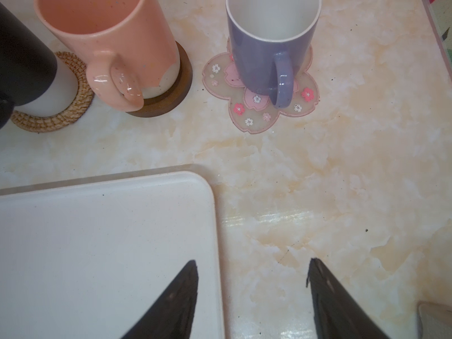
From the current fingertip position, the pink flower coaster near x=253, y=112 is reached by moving 0.0 inches right, 1.4 inches up and 7.2 inches forward.
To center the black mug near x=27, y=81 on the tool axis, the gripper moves 9.0 inches left and 2.8 inches up.
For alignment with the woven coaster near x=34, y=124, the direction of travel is left.
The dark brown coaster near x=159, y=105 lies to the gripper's left.
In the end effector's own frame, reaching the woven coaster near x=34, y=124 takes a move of 10.5 inches left, 1.0 inches up and 6.4 inches forward.
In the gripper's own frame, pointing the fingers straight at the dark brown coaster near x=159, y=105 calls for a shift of 4.5 inches left and 1.8 inches up.
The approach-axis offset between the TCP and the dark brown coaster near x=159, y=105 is 6.9 inches.
